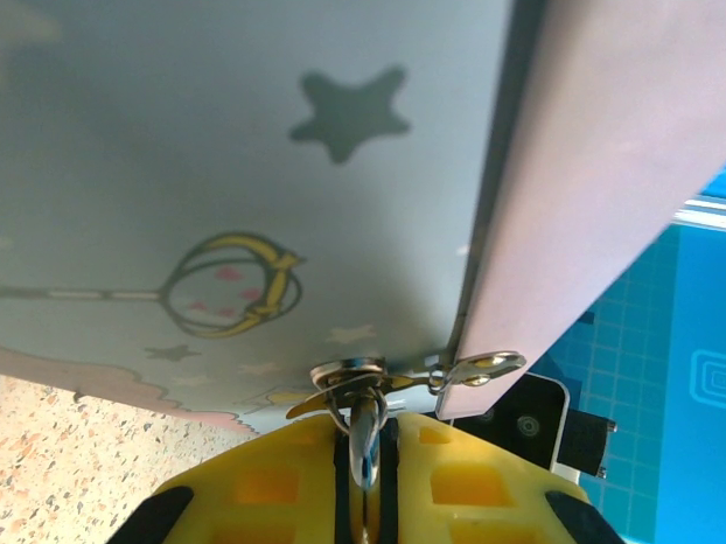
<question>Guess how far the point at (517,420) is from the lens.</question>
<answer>18.6 centimeters</answer>
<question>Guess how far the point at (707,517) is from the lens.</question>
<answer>59.1 centimeters</answer>
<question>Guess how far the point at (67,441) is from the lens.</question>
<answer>13.6 centimeters</answer>
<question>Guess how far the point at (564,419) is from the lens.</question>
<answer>18.0 centimeters</answer>
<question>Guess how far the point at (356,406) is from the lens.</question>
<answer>6.8 centimeters</answer>
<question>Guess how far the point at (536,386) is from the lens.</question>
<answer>18.7 centimeters</answer>
